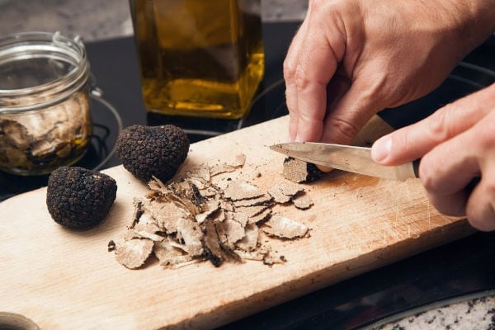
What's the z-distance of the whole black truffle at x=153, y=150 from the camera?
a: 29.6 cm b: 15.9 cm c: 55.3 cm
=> c
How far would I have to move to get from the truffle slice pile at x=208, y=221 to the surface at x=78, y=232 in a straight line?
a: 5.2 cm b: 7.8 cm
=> b
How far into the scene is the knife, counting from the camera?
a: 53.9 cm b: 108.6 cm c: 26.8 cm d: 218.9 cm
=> a
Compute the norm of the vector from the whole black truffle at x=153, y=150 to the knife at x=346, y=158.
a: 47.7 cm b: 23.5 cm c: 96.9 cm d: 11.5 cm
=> d
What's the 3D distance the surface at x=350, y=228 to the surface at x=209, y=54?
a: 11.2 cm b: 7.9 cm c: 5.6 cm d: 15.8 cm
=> d
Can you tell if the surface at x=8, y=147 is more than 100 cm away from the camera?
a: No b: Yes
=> a
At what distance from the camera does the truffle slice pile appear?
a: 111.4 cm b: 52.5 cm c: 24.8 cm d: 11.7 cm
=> b
